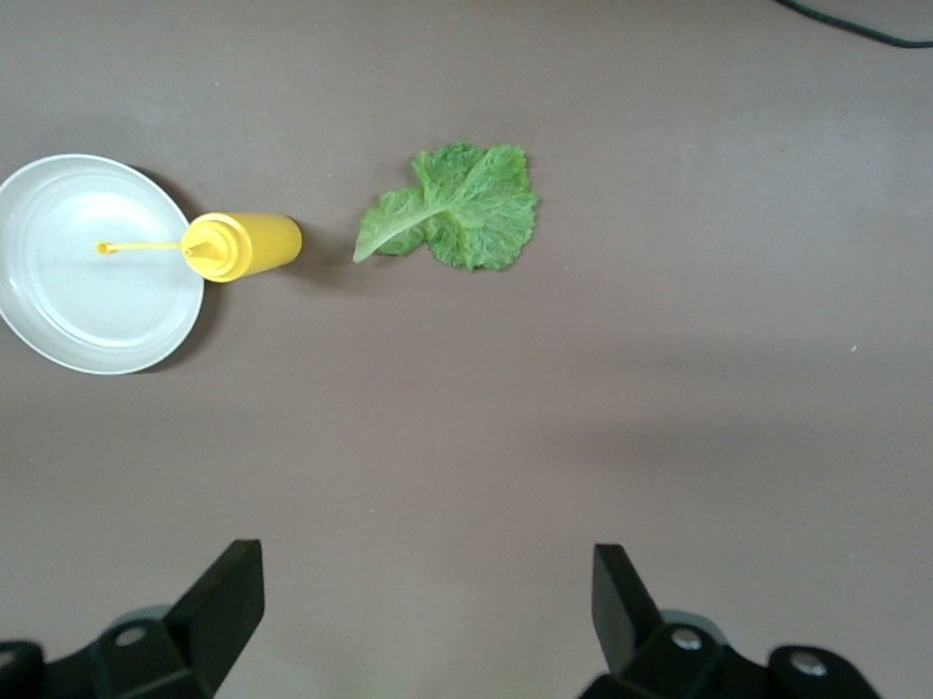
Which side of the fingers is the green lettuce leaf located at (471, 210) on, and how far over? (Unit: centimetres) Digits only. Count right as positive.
1.5
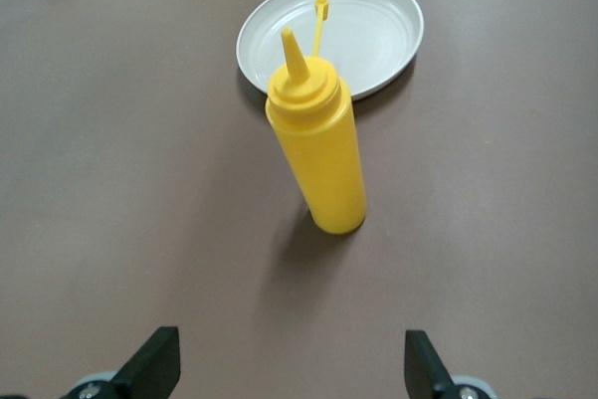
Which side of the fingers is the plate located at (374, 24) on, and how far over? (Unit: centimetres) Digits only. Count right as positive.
7.3
